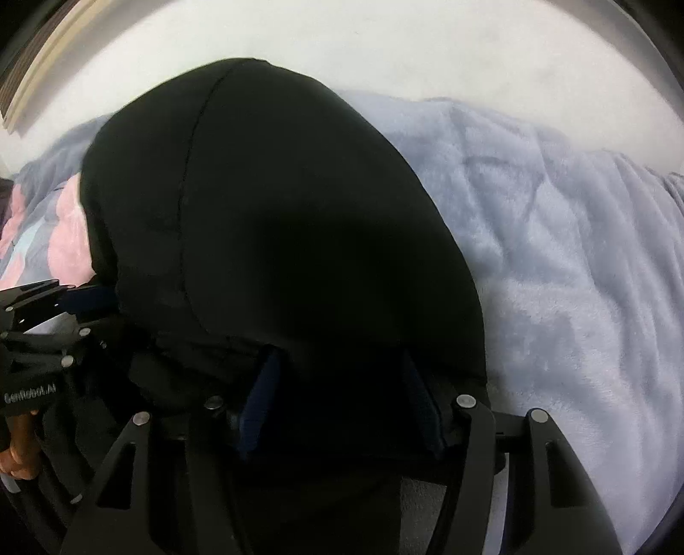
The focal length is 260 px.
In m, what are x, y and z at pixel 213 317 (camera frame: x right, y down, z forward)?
(-0.050, 0.012, 0.095)

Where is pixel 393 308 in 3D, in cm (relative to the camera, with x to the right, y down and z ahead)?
(2.0, 0.8, 9.6)

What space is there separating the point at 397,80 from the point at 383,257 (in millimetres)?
214

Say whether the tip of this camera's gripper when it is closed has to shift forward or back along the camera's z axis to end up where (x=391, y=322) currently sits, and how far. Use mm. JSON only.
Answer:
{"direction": "back", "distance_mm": 32}

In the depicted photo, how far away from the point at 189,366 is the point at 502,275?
0.491ft

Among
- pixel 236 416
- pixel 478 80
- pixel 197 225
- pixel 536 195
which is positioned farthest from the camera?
pixel 478 80

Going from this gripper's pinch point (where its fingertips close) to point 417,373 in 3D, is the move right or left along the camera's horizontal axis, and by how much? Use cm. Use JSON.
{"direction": "right", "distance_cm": 2.5}

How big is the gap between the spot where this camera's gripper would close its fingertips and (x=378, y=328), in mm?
40

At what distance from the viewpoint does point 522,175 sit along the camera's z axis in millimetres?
121

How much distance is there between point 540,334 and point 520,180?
0.090 m

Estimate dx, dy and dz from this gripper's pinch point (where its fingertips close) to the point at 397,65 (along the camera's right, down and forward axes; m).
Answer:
(0.053, -0.242, 0.047)

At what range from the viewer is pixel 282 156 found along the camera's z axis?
3.32 inches

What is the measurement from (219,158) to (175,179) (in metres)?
0.019

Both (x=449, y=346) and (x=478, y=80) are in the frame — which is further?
(x=478, y=80)

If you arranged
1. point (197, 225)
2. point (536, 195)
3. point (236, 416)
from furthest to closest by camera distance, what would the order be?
point (536, 195)
point (197, 225)
point (236, 416)

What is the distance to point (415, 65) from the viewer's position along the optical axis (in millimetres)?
173

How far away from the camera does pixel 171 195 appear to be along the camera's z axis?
8.0 cm

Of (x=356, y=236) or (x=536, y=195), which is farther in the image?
(x=536, y=195)

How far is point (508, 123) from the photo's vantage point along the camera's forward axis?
13.7cm

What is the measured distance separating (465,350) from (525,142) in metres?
0.152

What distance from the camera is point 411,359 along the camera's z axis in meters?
0.090

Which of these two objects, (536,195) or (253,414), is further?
(536,195)

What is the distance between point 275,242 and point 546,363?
4.85 inches

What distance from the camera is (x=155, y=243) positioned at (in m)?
0.085

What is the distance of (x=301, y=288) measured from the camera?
0.306 ft

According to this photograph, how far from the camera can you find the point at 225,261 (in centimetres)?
9.0

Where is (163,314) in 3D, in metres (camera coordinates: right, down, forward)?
(-0.078, 0.012, 0.097)
